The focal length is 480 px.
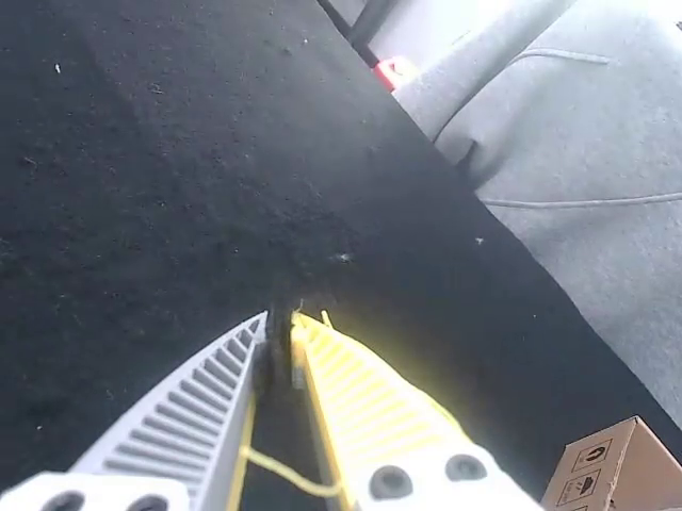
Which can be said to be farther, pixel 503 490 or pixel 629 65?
pixel 629 65

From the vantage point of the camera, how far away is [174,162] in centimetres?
27.7

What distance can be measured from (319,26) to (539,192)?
0.932 ft

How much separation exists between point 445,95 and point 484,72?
0.147 ft

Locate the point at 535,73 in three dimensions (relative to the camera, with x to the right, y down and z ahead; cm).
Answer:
(20.9, -18.0, 49.2)

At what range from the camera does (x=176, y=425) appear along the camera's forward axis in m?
0.089

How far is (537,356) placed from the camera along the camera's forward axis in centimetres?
36.6

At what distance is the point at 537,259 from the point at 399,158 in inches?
7.76

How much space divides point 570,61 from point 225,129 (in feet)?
1.187

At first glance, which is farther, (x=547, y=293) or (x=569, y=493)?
(x=547, y=293)

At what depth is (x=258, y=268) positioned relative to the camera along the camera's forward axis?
264mm

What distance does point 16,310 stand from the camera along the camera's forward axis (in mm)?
186

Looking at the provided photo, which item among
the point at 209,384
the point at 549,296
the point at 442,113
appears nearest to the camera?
the point at 209,384

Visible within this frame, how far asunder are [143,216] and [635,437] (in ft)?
1.014

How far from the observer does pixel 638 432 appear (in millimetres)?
289

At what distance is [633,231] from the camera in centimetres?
46.3

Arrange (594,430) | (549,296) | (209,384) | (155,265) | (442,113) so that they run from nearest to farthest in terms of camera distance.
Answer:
(209,384) < (155,265) < (594,430) < (549,296) < (442,113)

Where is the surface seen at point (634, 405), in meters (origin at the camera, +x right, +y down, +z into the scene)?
(0.255, 0.128, 0.404)

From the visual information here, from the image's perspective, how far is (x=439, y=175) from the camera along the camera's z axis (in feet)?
1.497

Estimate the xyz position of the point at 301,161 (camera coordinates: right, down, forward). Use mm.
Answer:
(-20, -65, 344)

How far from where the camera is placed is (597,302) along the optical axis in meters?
0.488

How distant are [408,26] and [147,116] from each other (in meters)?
2.613
